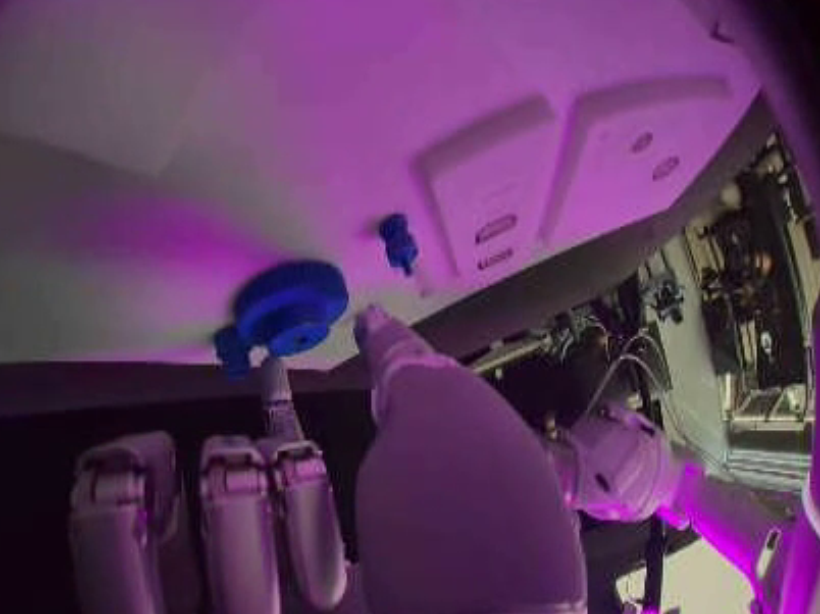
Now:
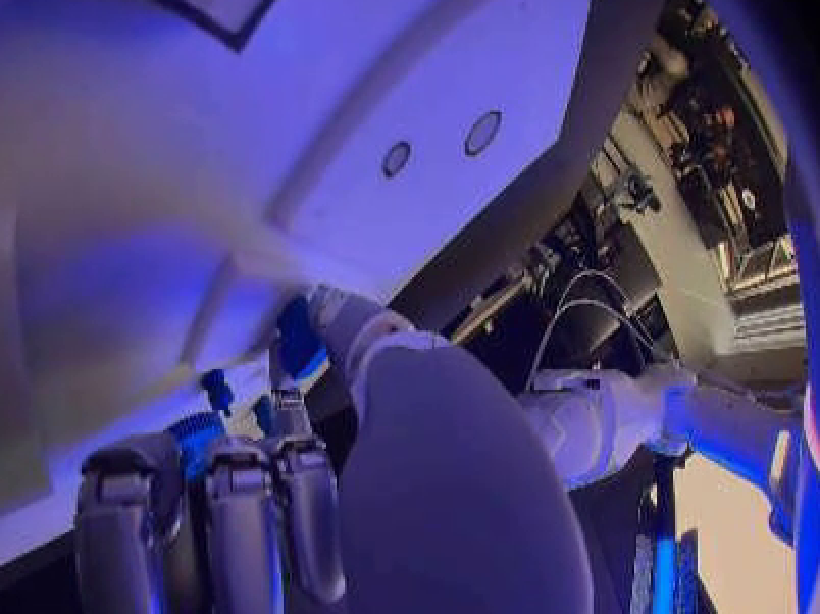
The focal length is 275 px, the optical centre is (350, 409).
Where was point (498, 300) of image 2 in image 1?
[513, 352]
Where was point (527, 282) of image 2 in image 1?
[547, 343]
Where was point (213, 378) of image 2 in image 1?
[402, 223]
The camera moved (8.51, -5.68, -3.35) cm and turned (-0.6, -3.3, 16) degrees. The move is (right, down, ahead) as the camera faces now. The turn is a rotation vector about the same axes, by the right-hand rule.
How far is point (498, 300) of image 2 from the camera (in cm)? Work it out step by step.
Same point in image 1: (513, 352)
Lens distortion: too large to triangulate
Estimated depth ≈ 132.6 cm
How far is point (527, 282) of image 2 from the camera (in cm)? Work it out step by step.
Same point in image 1: (547, 343)
Lens distortion: too large to triangulate
Estimated depth ≈ 124.1 cm
